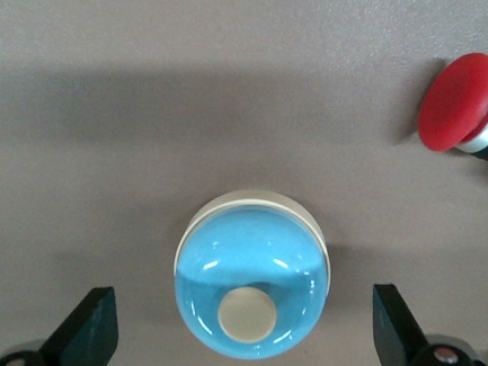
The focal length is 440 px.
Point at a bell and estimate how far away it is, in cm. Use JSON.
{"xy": [251, 288], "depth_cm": 14.7}
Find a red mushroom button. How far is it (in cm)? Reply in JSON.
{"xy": [475, 105], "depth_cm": 14.5}
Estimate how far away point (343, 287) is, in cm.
19.0
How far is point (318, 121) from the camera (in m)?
0.178
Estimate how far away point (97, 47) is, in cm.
17.4
